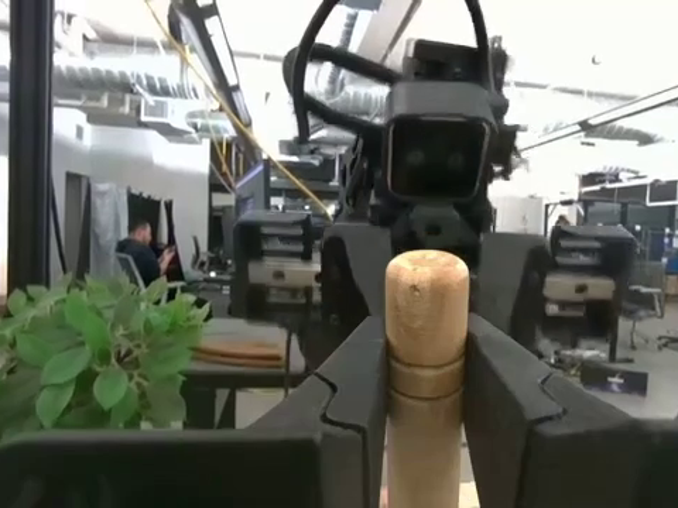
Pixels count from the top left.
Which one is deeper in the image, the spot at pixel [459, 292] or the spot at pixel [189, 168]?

the spot at pixel [189, 168]

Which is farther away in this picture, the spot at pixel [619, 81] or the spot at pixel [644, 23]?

the spot at pixel [619, 81]

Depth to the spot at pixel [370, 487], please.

0.07 m

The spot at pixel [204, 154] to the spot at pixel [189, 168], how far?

0.24 m

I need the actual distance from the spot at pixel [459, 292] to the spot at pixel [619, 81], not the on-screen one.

5.30 m

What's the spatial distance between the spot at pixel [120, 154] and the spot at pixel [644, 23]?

5.41 m

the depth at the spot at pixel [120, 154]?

5.49 m

